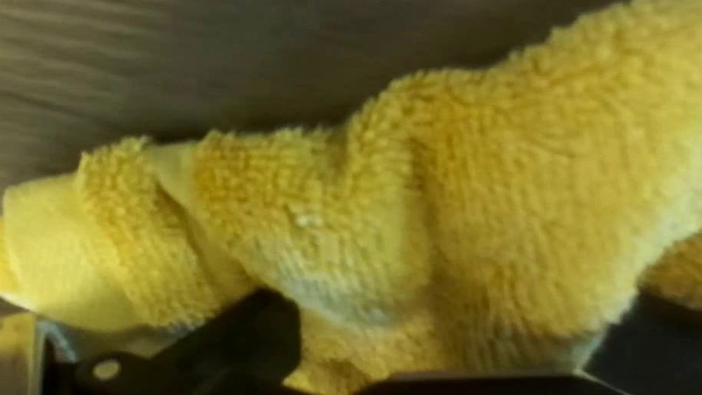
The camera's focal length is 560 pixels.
How far from the camera would you say point column 180, row 264 is? 12.1 cm.
How far does point column 533, row 155 sit from point column 320, row 8? 4.9 cm.
For this image, determine the depth of point column 180, row 206. 11.9 cm.
How far does point column 333, row 97 lie from the point of view of this shot? 11.7 cm.
Depth of point column 533, row 155 from the viewer? 10.5 cm.
For this image, determine the depth of point column 625, row 226. 10.7 cm.
